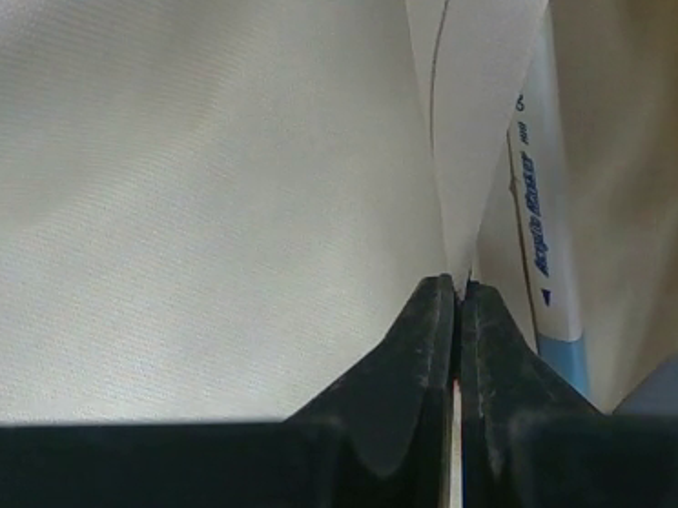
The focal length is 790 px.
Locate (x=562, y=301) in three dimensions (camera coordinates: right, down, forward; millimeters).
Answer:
(52, 11, 178)

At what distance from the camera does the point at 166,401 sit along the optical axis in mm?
187

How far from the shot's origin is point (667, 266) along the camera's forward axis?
19.8cm

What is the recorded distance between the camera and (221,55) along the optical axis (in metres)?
0.164

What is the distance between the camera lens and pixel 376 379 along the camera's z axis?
9.5 cm

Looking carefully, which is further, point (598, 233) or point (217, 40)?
point (598, 233)

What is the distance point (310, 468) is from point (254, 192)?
0.476 feet

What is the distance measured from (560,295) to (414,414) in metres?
0.104

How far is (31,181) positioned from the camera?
0.521 ft

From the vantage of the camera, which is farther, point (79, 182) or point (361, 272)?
point (361, 272)

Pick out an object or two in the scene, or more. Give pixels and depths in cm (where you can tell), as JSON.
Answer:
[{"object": "blue cap", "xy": [565, 361]}, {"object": "bag", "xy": [59, 31], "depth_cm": 14.9}]

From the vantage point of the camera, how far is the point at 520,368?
9.6 cm

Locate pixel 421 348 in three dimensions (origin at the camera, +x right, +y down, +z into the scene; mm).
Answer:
(11, 12, 105)

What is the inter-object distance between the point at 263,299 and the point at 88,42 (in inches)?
2.66

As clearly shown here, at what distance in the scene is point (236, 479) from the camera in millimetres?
34

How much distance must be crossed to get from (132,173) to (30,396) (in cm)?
5.0

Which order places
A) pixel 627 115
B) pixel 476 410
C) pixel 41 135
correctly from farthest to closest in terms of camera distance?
pixel 627 115 → pixel 41 135 → pixel 476 410

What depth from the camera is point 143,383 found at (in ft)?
0.602
